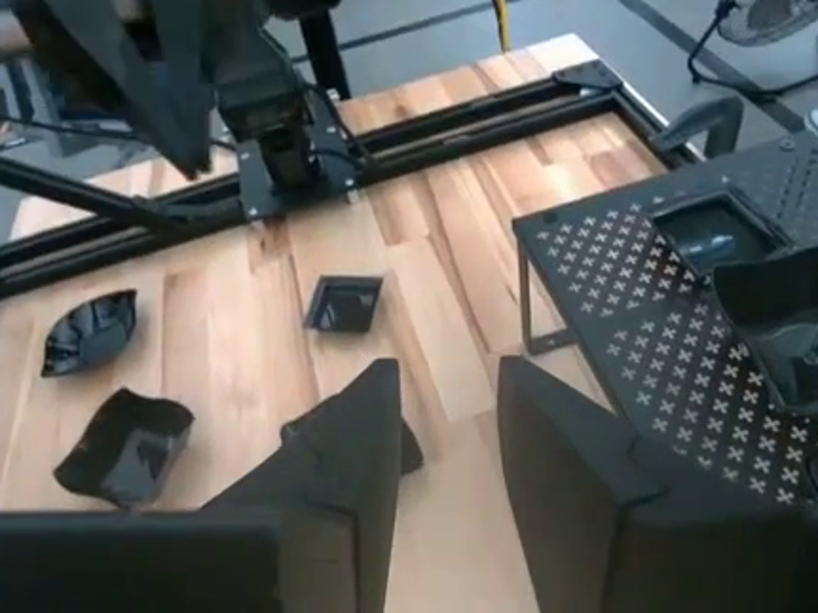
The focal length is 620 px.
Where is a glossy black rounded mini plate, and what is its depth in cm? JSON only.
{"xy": [88, 338], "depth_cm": 56.8}
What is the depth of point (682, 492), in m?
0.061
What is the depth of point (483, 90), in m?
0.756
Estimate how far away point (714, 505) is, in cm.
5.9
